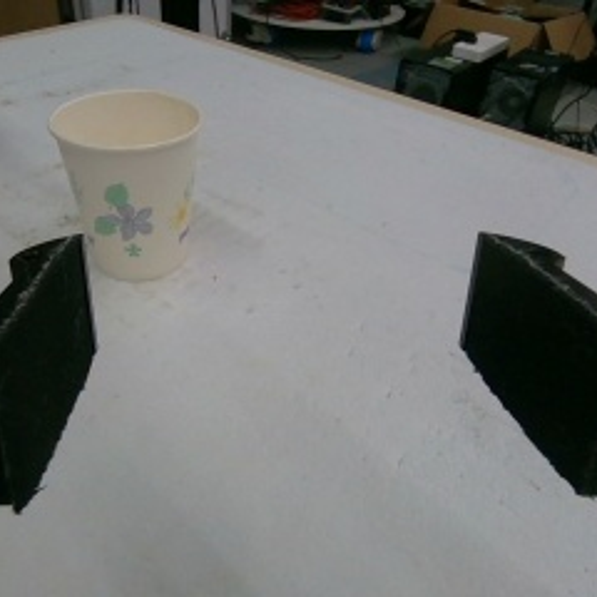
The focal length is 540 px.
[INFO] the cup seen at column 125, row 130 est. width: 5.7 centimetres
